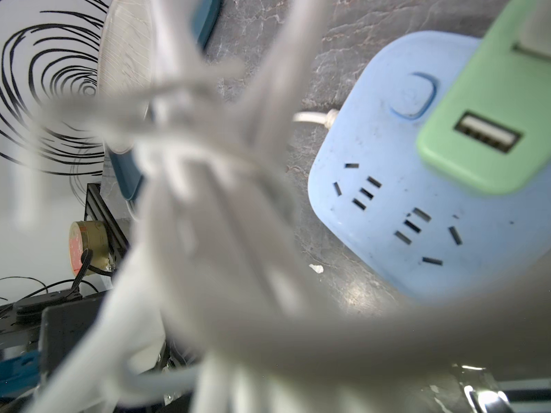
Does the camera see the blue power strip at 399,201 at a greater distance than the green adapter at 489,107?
Yes.
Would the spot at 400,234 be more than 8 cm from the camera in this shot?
Yes.
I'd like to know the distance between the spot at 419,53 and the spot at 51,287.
80.7 cm.
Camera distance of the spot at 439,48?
9.9 cm.
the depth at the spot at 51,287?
56.6 cm.
